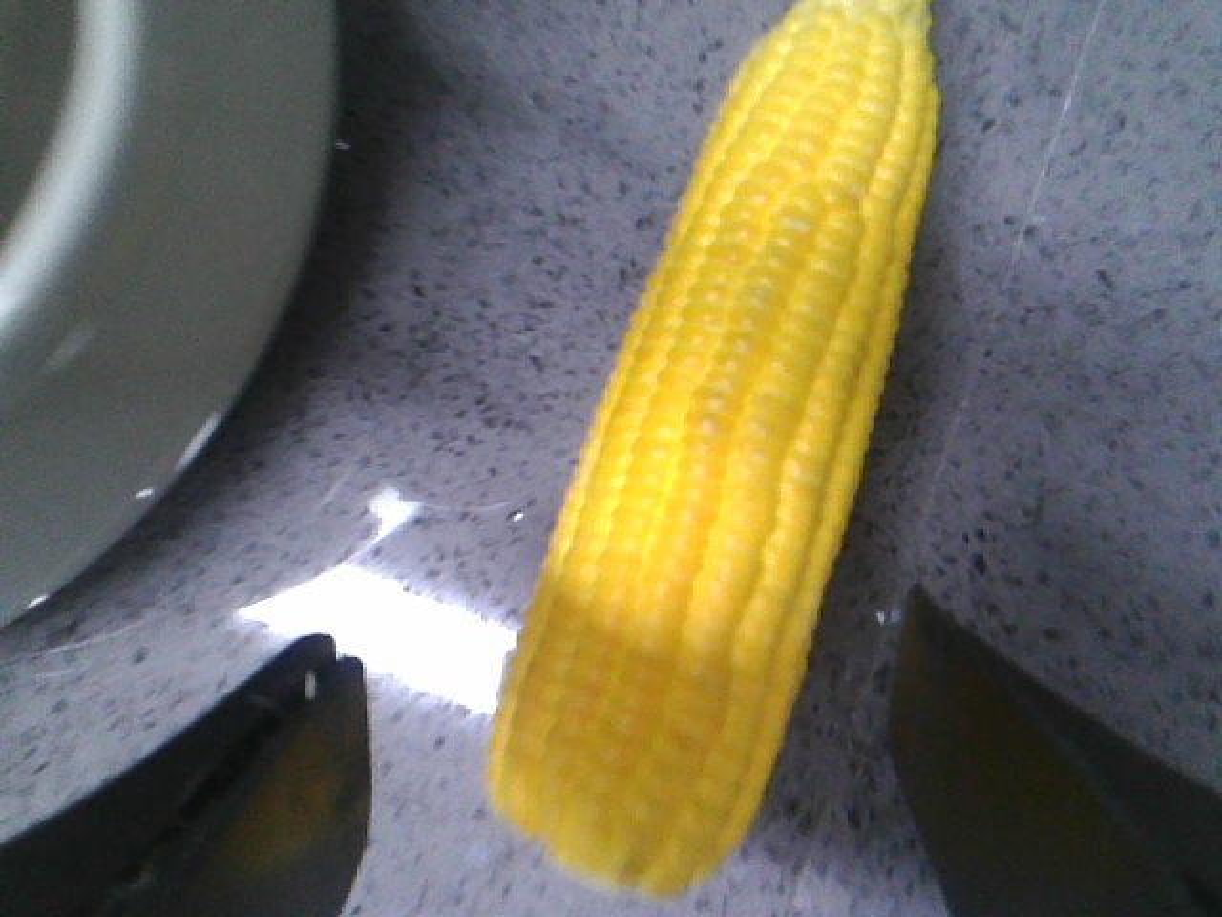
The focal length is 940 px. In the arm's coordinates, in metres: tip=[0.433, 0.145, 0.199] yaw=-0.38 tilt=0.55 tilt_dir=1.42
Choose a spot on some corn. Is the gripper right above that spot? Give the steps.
Corn: pixel (655, 677)
Spot straight below the gripper: (659, 671)
Offset right in the picture ≈ -0.001 m
Offset up in the picture ≈ 0.000 m
Picture right, in the arm's axes = (cos(yaw), sin(yaw)) = (cos(-0.38), sin(-0.38)) = (0.929, -0.371)
Picture up, in the arm's axes = (-sin(yaw), cos(yaw)) = (0.371, 0.929)
Move = offset right · picture right + offset up · picture up = -0.001 · (0.929, -0.371) + 0.000 · (0.371, 0.929) = (-0.001, 0.000) m
Goal = tip + move = (0.433, 0.145) + (-0.001, 0.000) = (0.432, 0.145) m
Distance to move = √((-0.001)² + 0.000²) = 0.001 m
Lined up (within 0.02 m)? 0.001 < 0.02, so yes
